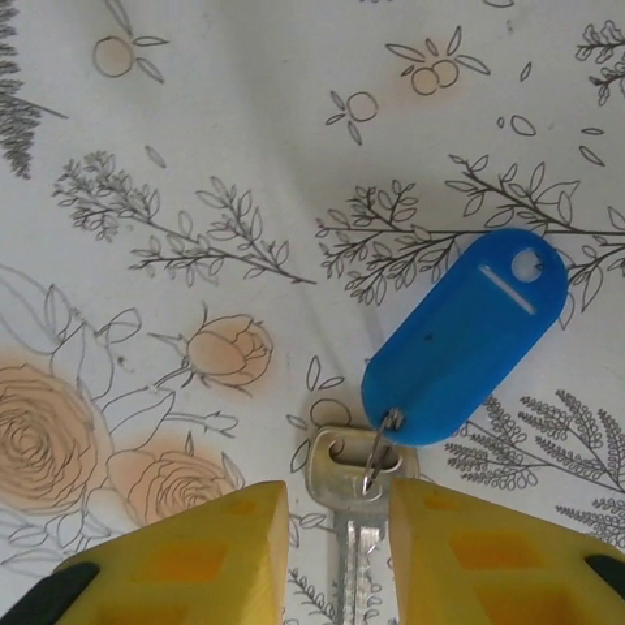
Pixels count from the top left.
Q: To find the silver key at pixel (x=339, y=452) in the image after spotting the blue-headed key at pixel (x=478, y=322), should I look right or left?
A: left
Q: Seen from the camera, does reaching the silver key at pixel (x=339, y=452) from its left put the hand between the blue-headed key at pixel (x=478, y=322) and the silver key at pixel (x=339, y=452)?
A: no
